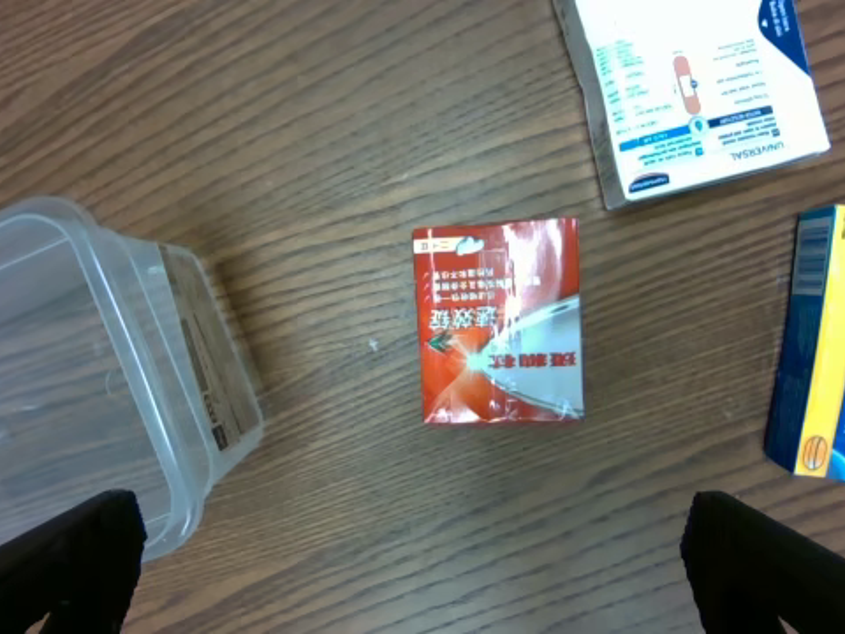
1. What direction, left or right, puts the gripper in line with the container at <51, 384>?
Left for the container at <51, 384>.
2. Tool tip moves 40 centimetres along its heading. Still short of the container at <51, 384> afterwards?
no
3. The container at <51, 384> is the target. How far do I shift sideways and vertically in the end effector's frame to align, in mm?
Move 194 millimetres left and 92 millimetres down.
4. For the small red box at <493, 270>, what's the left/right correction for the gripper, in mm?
Something like 37 millimetres right.
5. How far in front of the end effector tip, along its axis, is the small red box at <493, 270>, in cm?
About 15.8 centimetres along the axis.
